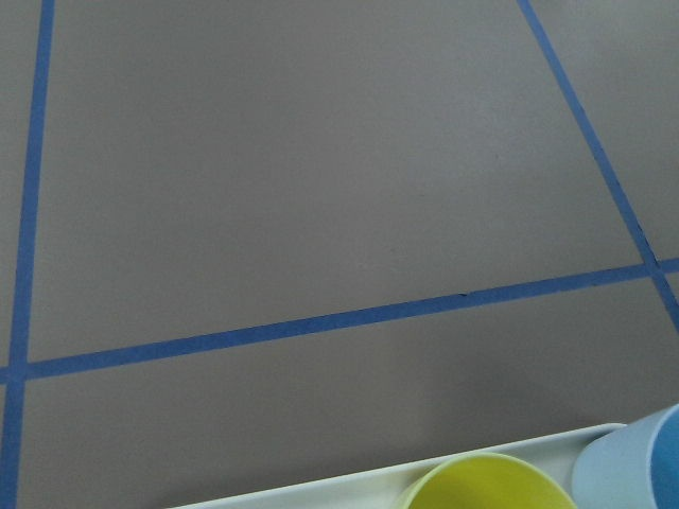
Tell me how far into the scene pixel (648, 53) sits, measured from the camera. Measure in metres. 0.417 m
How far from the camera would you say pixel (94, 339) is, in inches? 11.3 in
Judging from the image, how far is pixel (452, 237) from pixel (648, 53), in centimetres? 26.1 cm
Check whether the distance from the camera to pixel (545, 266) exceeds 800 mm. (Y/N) N
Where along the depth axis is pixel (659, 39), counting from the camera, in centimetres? 42.5 cm
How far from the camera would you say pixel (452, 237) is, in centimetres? 33.0 cm
